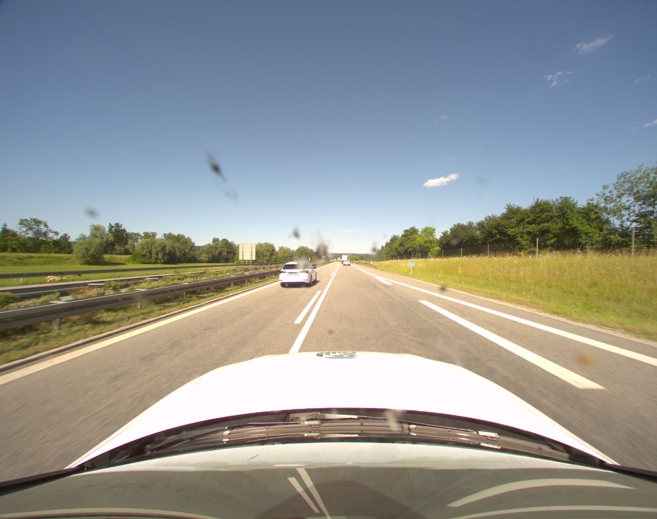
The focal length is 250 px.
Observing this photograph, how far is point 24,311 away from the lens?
422cm

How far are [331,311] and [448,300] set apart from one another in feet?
14.5

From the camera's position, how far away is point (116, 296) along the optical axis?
233 inches

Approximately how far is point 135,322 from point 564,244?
176 feet

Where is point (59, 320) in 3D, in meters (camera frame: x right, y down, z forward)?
(-5.63, 1.26, 5.05)

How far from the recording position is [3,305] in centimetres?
468

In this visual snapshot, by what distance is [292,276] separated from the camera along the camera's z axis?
11436mm

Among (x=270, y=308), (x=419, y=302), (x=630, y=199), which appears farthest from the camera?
(x=630, y=199)

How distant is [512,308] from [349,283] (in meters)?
9.31

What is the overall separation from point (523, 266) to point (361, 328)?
14764 mm

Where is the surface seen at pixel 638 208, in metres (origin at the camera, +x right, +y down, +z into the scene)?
(39.24, -6.27, 31.54)

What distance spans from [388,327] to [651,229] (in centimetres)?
4659

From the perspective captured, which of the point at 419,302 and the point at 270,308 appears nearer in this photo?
the point at 270,308

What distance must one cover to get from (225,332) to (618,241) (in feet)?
155

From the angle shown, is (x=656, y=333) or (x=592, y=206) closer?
(x=656, y=333)

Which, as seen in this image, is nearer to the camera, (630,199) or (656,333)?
(656,333)

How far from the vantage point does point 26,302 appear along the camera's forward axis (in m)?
5.02

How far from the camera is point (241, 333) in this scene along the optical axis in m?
5.25

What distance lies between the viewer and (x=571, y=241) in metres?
36.7

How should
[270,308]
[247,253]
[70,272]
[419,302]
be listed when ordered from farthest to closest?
[247,253] > [70,272] > [419,302] > [270,308]

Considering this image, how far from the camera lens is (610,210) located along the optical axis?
32051mm

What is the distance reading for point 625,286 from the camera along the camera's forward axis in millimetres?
8610

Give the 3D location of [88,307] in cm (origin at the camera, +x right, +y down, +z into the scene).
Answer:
(-531, 107, 534)
